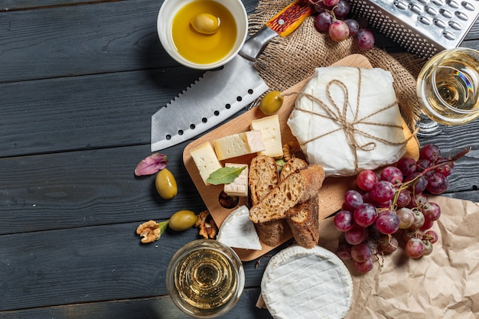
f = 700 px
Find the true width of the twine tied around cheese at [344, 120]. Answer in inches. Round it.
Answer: 6 in
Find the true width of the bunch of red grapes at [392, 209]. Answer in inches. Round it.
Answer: 5 in
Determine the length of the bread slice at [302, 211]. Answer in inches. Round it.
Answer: 4 in
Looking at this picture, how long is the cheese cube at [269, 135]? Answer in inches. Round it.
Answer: 2 in
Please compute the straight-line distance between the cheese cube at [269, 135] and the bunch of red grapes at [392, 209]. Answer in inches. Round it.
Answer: 7 in
